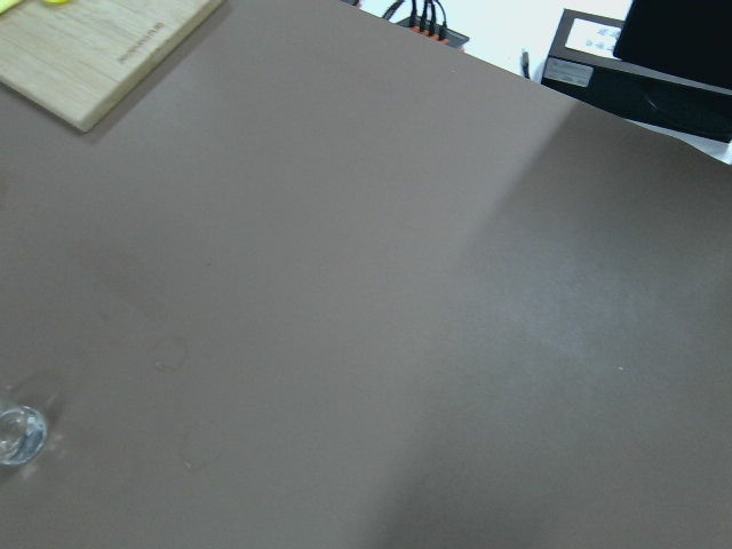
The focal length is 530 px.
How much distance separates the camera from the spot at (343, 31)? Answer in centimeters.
I'd estimate 60.0 cm.
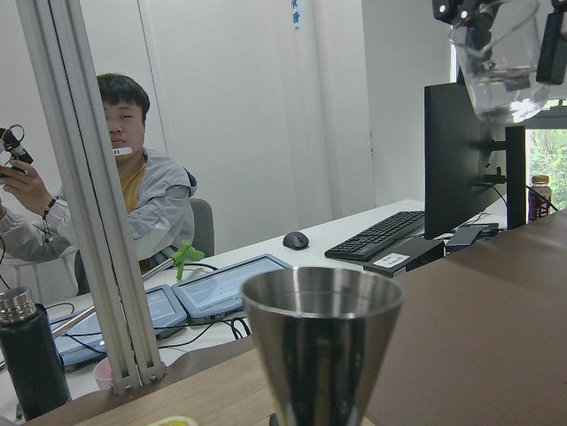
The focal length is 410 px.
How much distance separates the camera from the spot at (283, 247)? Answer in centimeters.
I'd estimate 134.0 cm.
